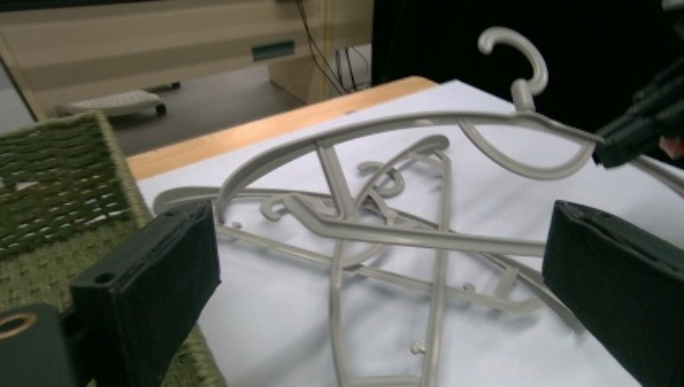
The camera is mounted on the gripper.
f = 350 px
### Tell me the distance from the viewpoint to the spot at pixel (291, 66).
1.95 m

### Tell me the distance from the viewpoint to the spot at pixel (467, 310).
0.30 m

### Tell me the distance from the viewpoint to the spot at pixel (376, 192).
0.39 m

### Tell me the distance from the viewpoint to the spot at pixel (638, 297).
0.07 m

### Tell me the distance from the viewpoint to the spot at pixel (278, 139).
0.50 m

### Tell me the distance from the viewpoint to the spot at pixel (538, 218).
0.40 m

